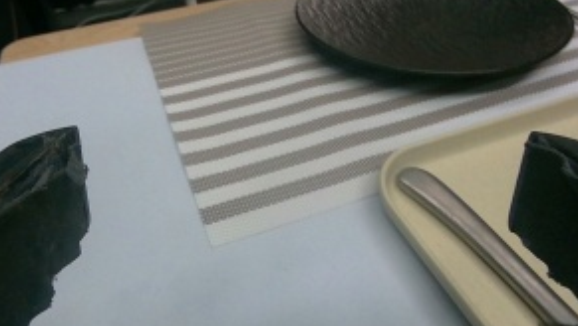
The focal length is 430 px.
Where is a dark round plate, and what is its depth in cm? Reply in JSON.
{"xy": [424, 18], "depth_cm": 36.3}
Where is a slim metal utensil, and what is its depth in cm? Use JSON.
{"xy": [420, 183], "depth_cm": 22.0}
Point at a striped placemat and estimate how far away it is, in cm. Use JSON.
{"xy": [289, 126], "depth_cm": 27.5}
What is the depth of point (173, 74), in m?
0.333
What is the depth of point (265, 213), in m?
0.220
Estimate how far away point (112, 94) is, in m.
0.317
